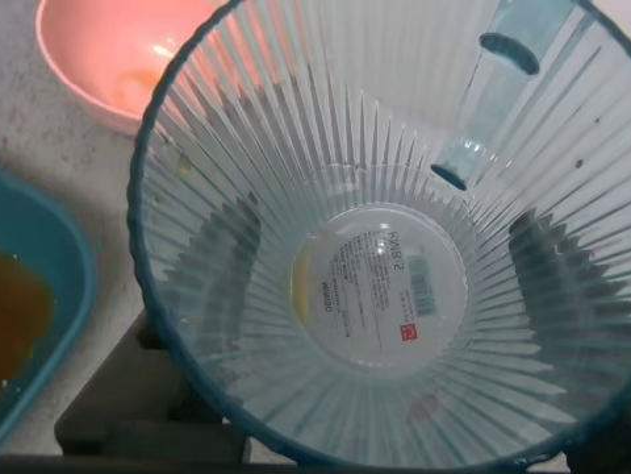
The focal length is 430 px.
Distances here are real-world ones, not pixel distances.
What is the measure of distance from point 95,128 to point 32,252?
0.424 feet

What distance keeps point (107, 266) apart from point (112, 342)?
5.8 centimetres

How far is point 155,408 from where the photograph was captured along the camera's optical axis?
0.234ft

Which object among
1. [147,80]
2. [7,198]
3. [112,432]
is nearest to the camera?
[112,432]

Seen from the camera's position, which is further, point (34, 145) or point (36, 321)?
point (34, 145)

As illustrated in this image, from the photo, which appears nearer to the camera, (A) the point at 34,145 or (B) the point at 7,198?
(B) the point at 7,198

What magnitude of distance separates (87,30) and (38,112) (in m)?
0.077

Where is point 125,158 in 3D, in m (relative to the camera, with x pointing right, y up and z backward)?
(-0.160, 0.066, -0.373)

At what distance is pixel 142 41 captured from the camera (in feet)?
1.326

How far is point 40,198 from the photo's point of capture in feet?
0.852

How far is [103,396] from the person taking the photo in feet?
0.235

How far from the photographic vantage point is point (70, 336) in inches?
9.53

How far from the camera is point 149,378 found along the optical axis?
75 mm

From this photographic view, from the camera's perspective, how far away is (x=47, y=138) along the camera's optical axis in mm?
355

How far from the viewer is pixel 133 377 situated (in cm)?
7.5

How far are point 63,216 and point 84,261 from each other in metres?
0.030

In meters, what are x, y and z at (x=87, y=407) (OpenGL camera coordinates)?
(-0.036, -0.027, -0.070)
